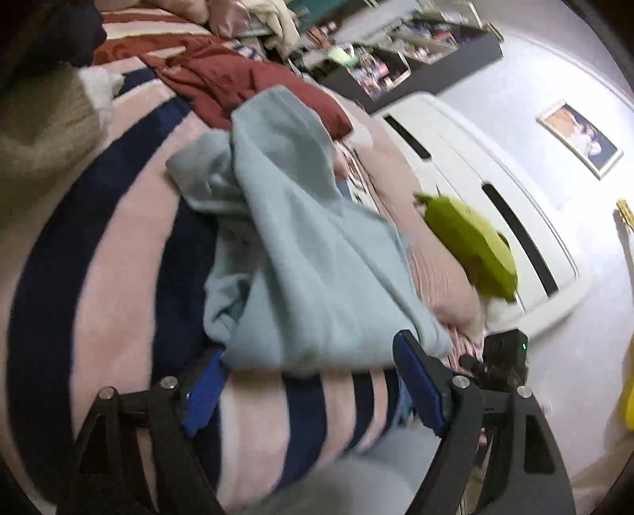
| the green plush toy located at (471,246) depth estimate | 53 centimeters. |
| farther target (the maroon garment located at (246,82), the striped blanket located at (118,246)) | The maroon garment. |
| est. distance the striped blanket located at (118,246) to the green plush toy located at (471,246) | 66 centimeters. |
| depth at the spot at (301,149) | 19 centimeters. |
